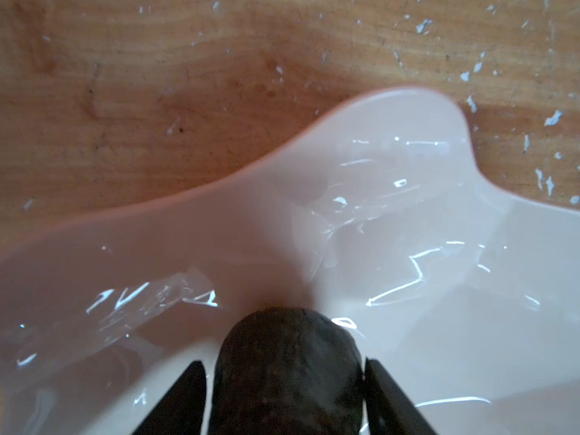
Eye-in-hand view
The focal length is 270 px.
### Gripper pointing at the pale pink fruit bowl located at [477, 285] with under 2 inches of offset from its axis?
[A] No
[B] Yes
[A]

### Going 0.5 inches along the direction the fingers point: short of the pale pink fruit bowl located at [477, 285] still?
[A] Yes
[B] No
[A]

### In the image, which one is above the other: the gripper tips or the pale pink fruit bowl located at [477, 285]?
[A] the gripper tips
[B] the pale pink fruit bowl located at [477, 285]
[B]

